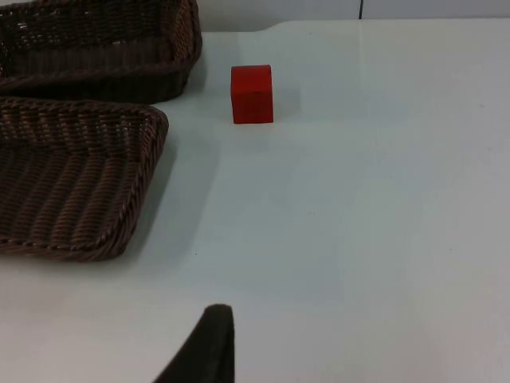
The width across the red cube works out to 0.048 m.
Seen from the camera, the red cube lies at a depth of 0.557 m.
